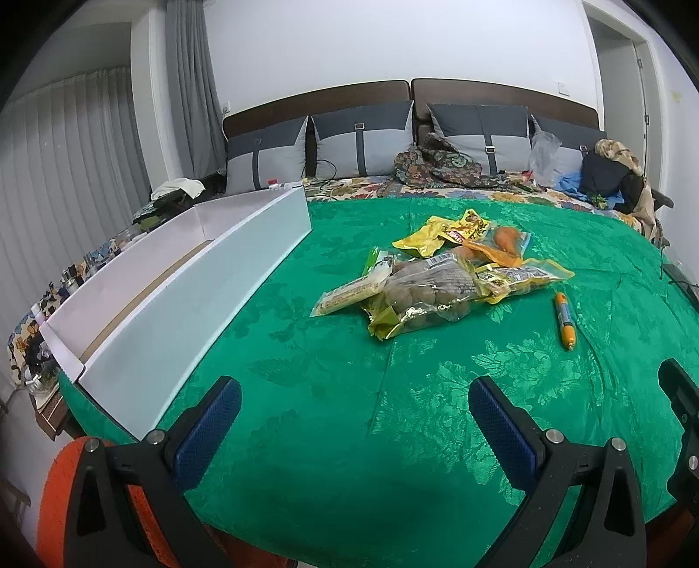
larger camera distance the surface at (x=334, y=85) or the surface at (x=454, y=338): the surface at (x=334, y=85)
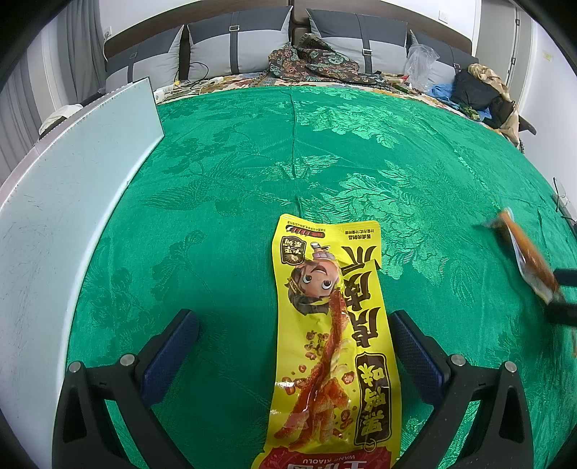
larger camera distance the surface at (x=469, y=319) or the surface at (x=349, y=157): the surface at (x=349, y=157)
